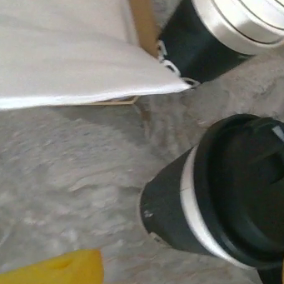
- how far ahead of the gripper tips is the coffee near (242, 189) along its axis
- 7.1 cm
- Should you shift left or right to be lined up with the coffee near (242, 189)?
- Right
